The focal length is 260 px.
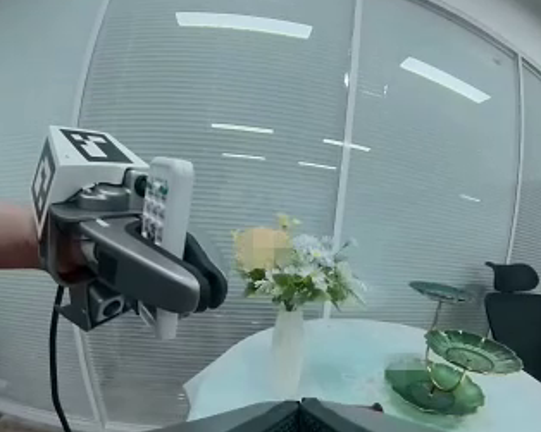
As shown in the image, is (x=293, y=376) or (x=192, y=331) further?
(x=192, y=331)

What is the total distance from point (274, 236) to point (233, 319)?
667mm

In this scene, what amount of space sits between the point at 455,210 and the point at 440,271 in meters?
0.315

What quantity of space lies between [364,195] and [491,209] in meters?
0.800

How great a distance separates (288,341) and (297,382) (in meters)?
0.107

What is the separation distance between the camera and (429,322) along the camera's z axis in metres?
1.108

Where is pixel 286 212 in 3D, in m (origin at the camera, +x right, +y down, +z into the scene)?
(0.064, -0.015, 1.046)

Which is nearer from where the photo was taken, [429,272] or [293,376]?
[293,376]

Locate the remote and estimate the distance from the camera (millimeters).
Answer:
(164, 212), 168 millimeters

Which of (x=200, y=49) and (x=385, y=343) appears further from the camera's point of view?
(x=200, y=49)

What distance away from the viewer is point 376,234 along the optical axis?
1.076 meters

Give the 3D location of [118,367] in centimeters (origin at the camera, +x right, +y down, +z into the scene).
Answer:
(-72.2, 65.4, 98.8)

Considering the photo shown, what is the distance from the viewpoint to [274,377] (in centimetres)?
48.7

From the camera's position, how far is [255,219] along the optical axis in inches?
40.82

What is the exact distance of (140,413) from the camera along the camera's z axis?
991mm

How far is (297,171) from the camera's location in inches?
41.38

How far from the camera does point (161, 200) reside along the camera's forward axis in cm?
17.2

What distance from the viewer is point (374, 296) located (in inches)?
42.35
